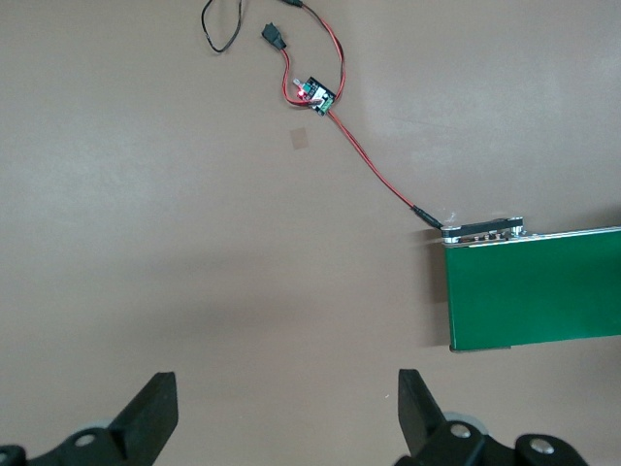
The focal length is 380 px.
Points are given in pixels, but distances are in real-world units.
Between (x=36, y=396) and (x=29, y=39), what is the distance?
583mm

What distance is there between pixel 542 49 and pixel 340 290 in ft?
1.501

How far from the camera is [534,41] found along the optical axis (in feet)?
1.737

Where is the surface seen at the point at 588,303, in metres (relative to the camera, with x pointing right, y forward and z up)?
(0.376, 0.509, -0.090)

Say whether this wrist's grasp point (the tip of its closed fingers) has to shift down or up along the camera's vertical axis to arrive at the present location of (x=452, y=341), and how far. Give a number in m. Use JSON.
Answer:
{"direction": "down", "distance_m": 0.086}

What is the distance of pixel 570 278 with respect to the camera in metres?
0.506

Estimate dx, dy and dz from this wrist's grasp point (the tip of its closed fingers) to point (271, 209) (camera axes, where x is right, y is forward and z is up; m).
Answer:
(-0.055, 0.418, 0.106)

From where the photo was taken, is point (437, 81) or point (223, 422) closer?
point (437, 81)

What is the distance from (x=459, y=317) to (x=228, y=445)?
0.444 m

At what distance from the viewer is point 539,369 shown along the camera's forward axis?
0.598 m

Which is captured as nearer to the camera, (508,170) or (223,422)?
(508,170)

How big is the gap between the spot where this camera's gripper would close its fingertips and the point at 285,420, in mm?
530

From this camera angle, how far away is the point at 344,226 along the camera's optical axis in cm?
58.1

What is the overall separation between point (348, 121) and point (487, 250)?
0.269m

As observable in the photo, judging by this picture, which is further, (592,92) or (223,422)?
(223,422)

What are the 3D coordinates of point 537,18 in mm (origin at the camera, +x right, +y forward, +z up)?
(315, 525, 307)

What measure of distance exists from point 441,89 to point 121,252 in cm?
55.5

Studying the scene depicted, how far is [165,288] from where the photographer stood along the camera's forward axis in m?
0.608

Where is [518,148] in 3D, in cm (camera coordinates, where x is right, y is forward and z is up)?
(30.3, 55.2, 13.2)

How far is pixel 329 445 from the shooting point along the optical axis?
0.633 metres

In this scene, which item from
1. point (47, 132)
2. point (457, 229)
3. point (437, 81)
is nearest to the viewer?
point (457, 229)

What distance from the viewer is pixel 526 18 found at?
52.6 centimetres

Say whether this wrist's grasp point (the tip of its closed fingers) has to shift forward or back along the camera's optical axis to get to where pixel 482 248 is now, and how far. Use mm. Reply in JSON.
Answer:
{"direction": "forward", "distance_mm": 344}

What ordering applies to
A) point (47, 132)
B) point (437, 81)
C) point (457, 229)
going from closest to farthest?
1. point (457, 229)
2. point (437, 81)
3. point (47, 132)

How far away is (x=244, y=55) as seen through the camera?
55.2 centimetres

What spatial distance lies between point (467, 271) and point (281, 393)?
0.357 m

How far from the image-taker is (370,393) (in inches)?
24.29
